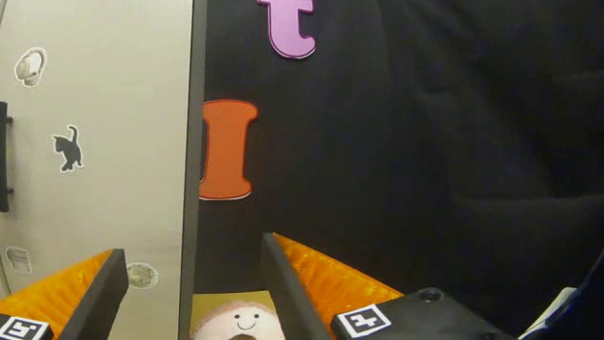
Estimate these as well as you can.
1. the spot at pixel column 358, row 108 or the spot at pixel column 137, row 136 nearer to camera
the spot at pixel column 137, row 136
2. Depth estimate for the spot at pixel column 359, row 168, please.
41.9 inches
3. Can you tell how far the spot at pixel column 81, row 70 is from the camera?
9.8 inches
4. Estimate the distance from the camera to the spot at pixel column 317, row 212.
41.0 inches
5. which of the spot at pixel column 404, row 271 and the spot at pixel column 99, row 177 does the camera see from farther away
the spot at pixel column 404, row 271
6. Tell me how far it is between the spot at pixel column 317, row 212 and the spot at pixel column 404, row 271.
17.1 inches
